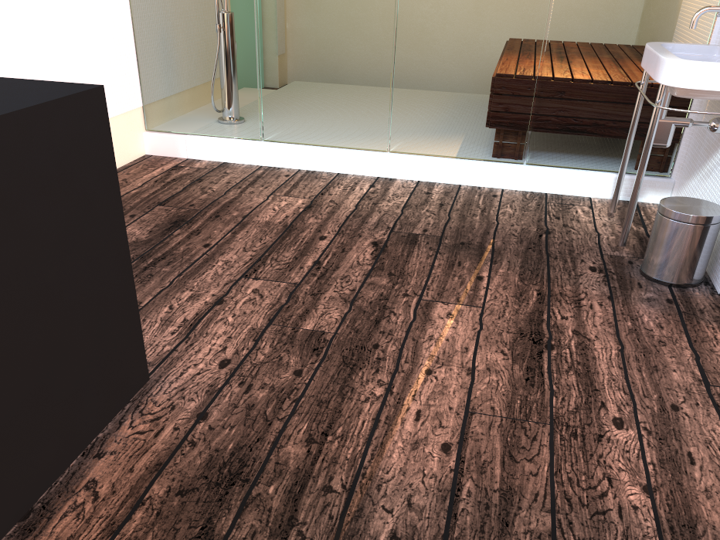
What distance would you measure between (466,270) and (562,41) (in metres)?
1.30

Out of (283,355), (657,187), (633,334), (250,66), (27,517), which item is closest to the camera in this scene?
(27,517)

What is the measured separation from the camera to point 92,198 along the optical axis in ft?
4.80

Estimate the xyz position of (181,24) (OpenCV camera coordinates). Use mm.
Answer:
(-897, -1237, 3489)

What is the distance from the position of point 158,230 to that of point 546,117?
186 cm

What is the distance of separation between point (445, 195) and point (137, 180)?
1515 mm

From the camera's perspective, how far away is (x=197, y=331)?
81.5 inches

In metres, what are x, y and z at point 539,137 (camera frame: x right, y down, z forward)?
(0.87, -0.64, 3.33)

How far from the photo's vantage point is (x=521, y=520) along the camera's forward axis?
142cm

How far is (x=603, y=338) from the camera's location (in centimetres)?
211

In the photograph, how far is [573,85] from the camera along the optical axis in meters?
3.19

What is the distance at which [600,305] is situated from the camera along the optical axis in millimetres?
2307

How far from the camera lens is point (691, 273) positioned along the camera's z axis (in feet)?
7.96

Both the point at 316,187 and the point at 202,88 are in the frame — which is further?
the point at 202,88

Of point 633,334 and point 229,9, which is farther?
point 229,9

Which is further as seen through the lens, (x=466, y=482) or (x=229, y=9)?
(x=229, y=9)

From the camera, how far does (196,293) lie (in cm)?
230

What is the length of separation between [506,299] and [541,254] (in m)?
0.45

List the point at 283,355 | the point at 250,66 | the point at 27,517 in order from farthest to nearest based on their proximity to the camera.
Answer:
the point at 250,66
the point at 283,355
the point at 27,517

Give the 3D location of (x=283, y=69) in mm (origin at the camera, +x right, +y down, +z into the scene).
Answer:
(-386, -1009, 3471)

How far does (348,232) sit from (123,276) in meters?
1.34

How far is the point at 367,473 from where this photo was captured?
1535 mm

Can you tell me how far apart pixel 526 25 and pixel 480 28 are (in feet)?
0.67
